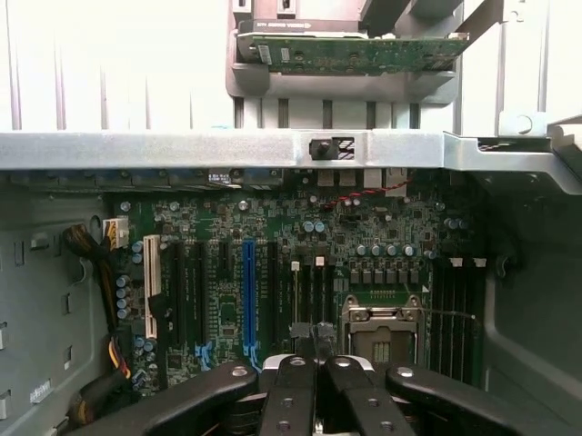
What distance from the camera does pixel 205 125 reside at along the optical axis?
12.65 inches

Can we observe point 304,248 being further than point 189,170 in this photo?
Yes

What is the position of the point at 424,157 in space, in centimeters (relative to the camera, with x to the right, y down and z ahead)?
(6.0, -2.9, 15.9)

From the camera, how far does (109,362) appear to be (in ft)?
1.01

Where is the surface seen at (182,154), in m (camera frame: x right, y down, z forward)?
(-0.047, -0.030, 0.156)

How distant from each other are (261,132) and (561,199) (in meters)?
0.20

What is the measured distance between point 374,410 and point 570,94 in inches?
15.22

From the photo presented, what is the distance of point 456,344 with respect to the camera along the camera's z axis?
0.32 m

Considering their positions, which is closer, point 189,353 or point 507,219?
point 507,219

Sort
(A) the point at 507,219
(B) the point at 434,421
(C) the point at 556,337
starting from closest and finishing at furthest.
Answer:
(B) the point at 434,421, (C) the point at 556,337, (A) the point at 507,219

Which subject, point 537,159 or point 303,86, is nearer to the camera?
point 537,159

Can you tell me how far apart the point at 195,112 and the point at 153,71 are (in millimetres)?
53

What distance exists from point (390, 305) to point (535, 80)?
0.25 m

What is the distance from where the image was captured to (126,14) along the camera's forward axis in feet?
1.04

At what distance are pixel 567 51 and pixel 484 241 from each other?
198 mm

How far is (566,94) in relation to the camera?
33.2cm

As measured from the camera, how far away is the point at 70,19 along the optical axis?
31.5cm

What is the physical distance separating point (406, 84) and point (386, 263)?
16.1 cm

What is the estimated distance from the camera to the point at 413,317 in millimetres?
312

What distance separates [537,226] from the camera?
256 mm

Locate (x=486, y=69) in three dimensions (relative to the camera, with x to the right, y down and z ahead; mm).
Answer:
(183, -143, 331)

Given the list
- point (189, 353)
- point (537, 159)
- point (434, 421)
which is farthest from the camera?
point (189, 353)

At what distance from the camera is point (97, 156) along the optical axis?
15.5 cm
